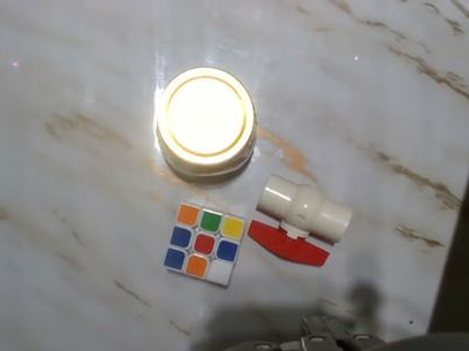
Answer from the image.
need width of the colour cube near (x=207, y=234)
Answer in inches. Format: JSON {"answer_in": 2.1}
How far away from the viewer does the colour cube near (x=207, y=234) sit in inches? Format: JSON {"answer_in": 16.1}
